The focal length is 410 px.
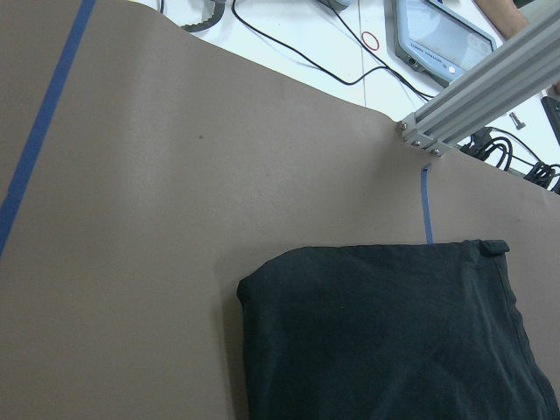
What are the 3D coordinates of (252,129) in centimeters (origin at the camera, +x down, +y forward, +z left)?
(-8.1, 40.1, 2.8)

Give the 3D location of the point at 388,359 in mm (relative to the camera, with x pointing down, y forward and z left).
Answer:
(133, 368, -97)

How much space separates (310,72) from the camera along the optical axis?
25.38 inches

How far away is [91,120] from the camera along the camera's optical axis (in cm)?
32.4

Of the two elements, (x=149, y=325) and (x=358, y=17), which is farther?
(x=358, y=17)

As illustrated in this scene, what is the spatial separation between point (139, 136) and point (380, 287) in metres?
0.26

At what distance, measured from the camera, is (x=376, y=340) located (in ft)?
1.21

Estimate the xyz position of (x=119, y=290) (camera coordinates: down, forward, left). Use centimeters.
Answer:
(5.6, 28.7, 11.4)

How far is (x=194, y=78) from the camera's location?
390 millimetres

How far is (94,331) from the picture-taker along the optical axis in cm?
27.0

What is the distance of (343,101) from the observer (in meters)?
0.48

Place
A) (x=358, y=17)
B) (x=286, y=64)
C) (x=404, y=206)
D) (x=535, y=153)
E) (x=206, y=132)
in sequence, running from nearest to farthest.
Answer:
(x=206, y=132) < (x=404, y=206) < (x=286, y=64) < (x=358, y=17) < (x=535, y=153)

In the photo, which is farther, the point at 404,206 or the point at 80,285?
the point at 404,206

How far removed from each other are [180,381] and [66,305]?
9.3cm

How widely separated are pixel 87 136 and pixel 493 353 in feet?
1.45

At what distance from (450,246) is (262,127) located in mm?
257

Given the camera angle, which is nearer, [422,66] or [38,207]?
[38,207]

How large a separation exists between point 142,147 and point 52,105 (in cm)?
7.2

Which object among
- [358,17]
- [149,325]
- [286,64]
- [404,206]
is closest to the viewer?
[149,325]

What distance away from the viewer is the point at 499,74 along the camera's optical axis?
1.316 feet

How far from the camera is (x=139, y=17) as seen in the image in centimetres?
38.3

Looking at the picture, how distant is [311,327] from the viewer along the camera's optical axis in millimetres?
337

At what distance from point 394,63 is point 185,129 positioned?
1.785ft
